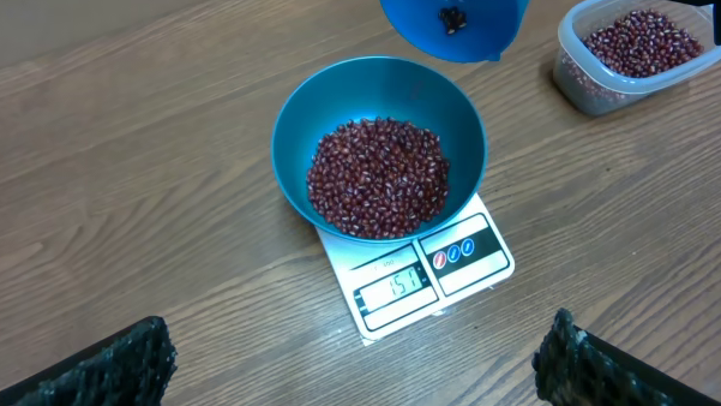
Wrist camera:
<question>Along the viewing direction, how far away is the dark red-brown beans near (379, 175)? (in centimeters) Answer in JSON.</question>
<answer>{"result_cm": 33.8}</answer>
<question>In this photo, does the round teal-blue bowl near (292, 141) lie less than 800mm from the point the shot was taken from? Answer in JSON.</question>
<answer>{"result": true}</answer>
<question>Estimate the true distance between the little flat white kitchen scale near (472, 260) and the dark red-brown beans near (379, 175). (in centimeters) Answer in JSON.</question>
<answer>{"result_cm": 11.3}</answer>
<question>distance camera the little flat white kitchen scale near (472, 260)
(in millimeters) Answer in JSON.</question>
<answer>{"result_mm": 350}</answer>
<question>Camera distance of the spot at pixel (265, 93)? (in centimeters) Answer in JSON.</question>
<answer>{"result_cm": 45.2}</answer>
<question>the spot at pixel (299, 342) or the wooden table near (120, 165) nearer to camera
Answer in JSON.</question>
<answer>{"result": "spot at pixel (299, 342)"}</answer>
